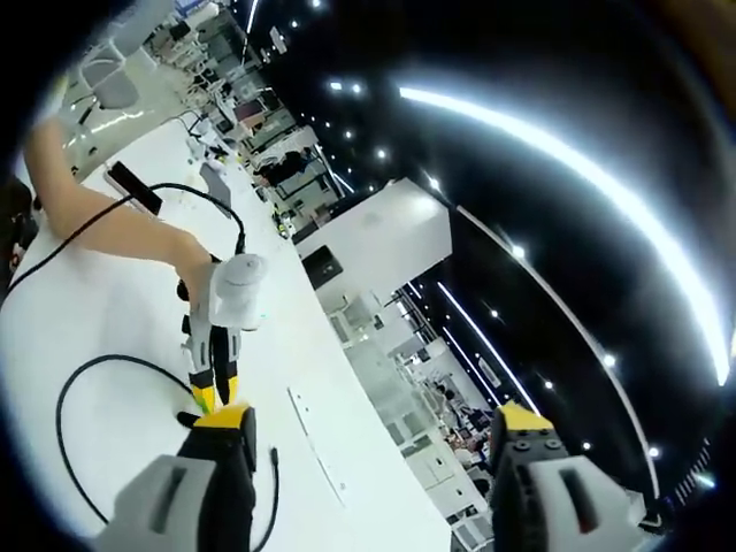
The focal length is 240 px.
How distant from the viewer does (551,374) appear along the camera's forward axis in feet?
10.833

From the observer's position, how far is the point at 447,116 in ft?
7.954

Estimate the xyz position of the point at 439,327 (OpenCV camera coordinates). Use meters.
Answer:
(1.580, 0.784, 5.361)

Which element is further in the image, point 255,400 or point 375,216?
point 375,216

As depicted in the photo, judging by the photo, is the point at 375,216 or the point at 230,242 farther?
the point at 375,216

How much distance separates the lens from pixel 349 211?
364.0 cm

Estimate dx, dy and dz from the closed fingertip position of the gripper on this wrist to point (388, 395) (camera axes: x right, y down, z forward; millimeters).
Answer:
(74, 449, 994)

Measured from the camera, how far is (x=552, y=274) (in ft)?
8.168

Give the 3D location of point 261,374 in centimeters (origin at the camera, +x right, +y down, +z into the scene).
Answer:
(-22.6, 16.9, 44.6)

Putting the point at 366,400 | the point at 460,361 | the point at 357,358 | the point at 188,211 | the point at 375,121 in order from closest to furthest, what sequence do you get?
1. the point at 188,211
2. the point at 366,400
3. the point at 357,358
4. the point at 375,121
5. the point at 460,361

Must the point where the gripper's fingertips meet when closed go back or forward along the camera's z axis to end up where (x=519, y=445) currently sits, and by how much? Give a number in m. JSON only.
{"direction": "back", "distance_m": 0.067}

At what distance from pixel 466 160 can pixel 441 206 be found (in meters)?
0.887

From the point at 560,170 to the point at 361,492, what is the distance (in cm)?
281.3

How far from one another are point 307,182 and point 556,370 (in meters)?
6.085

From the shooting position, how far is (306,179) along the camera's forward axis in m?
4.608

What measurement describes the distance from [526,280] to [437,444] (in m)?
2.618

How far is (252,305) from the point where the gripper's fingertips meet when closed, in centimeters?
15.5

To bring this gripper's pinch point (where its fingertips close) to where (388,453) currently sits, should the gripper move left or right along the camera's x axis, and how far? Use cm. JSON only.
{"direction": "right", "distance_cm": 5.4}

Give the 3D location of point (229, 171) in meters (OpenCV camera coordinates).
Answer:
(-0.756, -0.648, 1.016)

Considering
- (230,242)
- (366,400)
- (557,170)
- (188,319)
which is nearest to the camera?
(188,319)

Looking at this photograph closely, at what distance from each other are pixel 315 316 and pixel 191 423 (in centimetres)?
90.5

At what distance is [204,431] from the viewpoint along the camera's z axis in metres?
0.066

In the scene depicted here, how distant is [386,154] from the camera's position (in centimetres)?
412.6

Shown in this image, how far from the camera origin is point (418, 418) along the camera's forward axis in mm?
2174

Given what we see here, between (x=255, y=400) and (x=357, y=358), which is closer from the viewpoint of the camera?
(x=255, y=400)

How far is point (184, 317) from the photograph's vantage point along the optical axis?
206 millimetres

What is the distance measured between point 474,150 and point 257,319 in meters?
3.237
